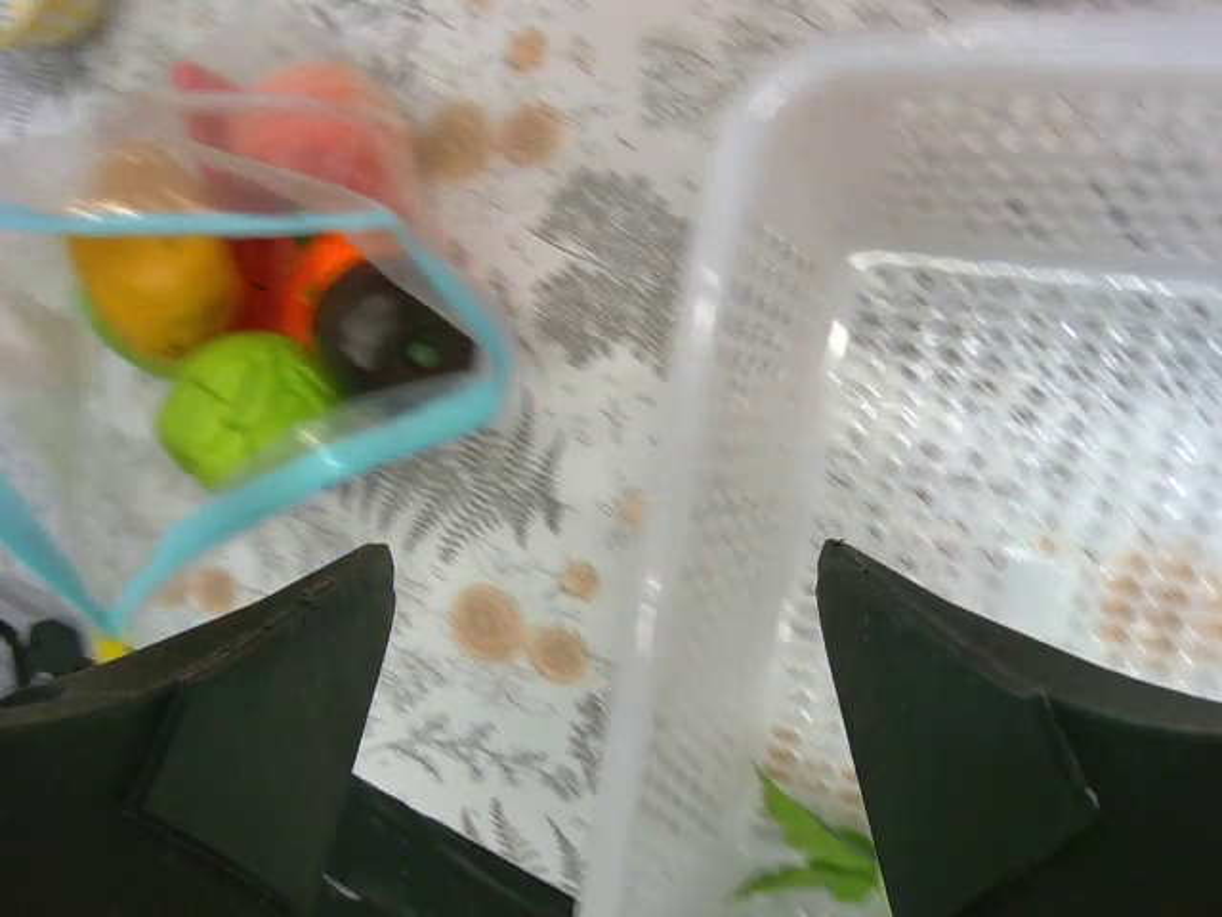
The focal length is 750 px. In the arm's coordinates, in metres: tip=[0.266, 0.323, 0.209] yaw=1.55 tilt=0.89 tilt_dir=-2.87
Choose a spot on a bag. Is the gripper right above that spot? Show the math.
Bag: at (239, 329)
Going straight down, the gripper lands at: (723, 511)
Error right in the image ≈ -0.202 m
Error up in the image ≈ 0.072 m
Image right, in the arm's axes = (cos(yaw), sin(yaw)) = (cos(1.55), sin(1.55)) = (0.021, 1.000)
Image up, in the arm's axes = (-sin(yaw), cos(yaw)) = (-1.000, 0.021)
Move = error right × image right + error up × image up = -0.202 × (0.021, 1.000) + 0.072 × (-1.000, 0.021) = (-0.076, -0.200) m
Target = tip + move = (0.266, 0.323) + (-0.076, -0.200) = (0.190, 0.123) m
Length of the move = √((-0.076)² + (-0.200)²) = 0.214 m
Lined up (within 0.02 m)? 0.214 ≥ 0.02, so no
